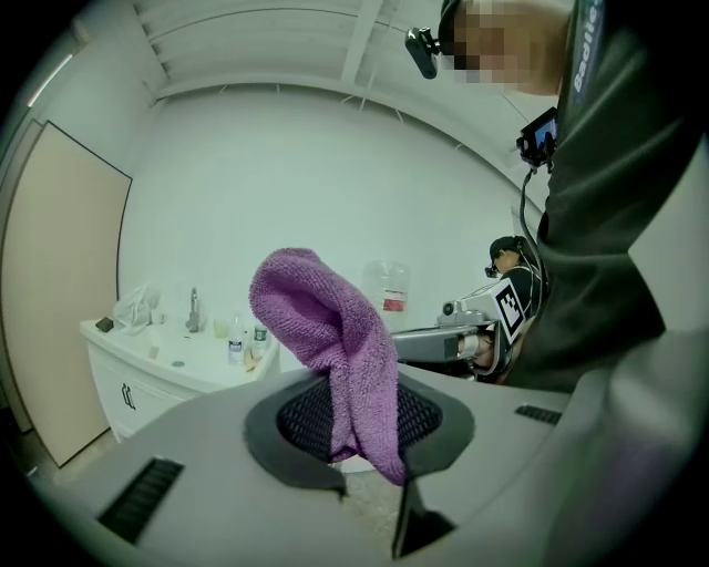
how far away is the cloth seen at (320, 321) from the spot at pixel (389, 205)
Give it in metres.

1.201 m

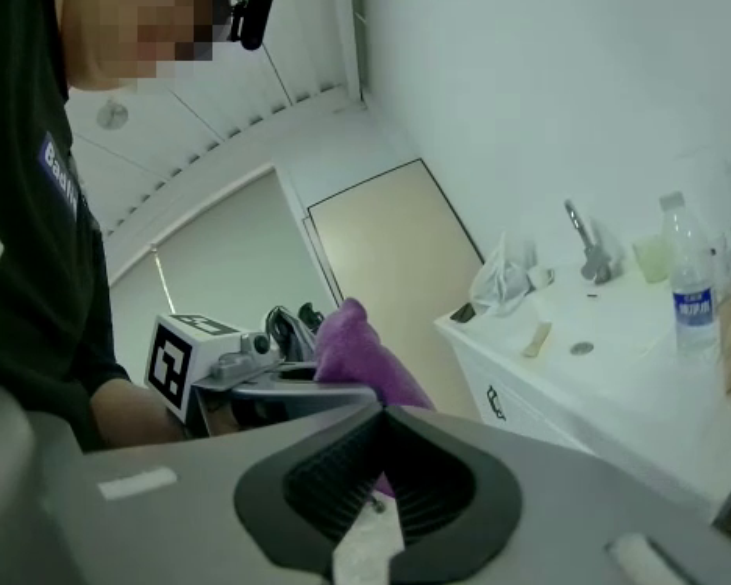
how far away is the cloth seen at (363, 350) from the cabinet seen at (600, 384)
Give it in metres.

0.577 m

